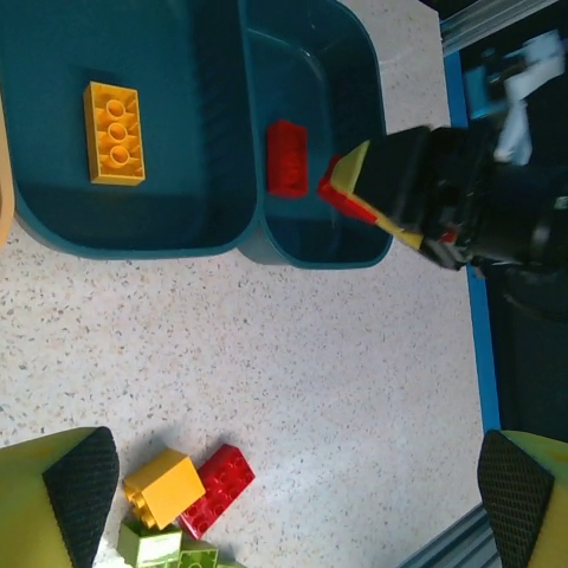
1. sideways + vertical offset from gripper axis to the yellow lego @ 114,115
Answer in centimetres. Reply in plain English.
To center the yellow lego @ 114,115 on the tool axis, the gripper moves 13 cm to the left and 3 cm up.
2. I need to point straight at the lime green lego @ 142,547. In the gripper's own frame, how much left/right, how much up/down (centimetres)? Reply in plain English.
To line the gripper up with the lime green lego @ 142,547 in its own frame, it should move 10 cm to the left and 21 cm down.
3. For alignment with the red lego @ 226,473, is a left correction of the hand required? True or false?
true
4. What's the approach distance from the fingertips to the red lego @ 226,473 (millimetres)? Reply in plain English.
The remaining forward travel before the fingers are even with the red lego @ 226,473 is 176 mm.
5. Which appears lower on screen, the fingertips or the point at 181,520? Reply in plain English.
The point at 181,520 is lower in the picture.
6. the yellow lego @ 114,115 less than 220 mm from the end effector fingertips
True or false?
false
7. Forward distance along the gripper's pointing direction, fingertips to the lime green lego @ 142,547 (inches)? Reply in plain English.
The forward offset of the lime green lego @ 142,547 from the gripper's fingertips along the gripper's pointing direction is 5 in.
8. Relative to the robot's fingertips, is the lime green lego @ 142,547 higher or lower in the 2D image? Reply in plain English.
The lime green lego @ 142,547 is lower in the 2D image.
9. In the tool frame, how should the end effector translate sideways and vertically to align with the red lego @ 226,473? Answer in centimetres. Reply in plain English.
The alignment correction needed for the red lego @ 226,473 in the gripper's frame is 5 cm to the left and 21 cm down.
